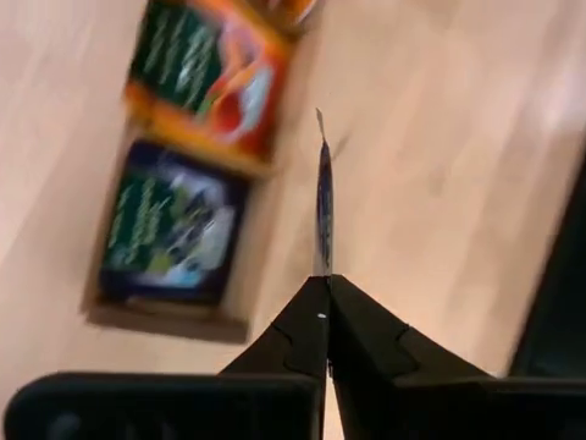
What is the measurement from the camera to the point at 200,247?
0.610ft

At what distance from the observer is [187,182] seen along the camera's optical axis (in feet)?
0.570

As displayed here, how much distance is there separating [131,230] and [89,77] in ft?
0.323

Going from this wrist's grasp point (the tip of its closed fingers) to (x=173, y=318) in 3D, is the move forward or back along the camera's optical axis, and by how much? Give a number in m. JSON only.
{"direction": "forward", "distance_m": 0.065}

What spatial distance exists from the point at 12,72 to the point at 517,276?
40.1 centimetres

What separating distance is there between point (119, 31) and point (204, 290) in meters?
0.147

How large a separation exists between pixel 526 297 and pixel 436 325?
112 millimetres

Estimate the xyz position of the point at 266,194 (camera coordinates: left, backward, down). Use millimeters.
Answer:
(13, -199, -13)

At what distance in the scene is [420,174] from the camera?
1.008ft

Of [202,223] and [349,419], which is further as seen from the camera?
[202,223]

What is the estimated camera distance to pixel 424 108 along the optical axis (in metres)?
0.306

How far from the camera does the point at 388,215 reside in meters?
0.295

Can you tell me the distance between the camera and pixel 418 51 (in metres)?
0.301

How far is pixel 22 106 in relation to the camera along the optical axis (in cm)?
19.0

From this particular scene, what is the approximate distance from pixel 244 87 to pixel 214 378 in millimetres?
163

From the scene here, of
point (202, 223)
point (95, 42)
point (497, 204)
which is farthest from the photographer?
point (497, 204)

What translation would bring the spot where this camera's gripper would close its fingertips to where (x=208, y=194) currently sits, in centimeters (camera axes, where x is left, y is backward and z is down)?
(4.5, -7.3, -3.2)

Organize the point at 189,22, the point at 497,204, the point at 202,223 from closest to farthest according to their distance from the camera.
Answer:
the point at 189,22
the point at 202,223
the point at 497,204

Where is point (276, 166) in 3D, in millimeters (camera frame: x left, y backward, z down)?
(9, -202, -27)

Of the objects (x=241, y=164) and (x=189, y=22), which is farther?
(x=241, y=164)

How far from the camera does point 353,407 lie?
7.4cm

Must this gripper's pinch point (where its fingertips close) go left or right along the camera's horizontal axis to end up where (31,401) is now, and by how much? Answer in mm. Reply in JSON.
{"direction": "left", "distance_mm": 29}

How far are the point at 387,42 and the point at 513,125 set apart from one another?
146 millimetres

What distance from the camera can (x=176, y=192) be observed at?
171mm

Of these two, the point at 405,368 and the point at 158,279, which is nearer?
the point at 405,368

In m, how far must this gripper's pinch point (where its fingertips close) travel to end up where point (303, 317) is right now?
0.032

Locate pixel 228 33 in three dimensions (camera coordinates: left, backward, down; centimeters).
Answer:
(2.8, -16.8, -8.0)
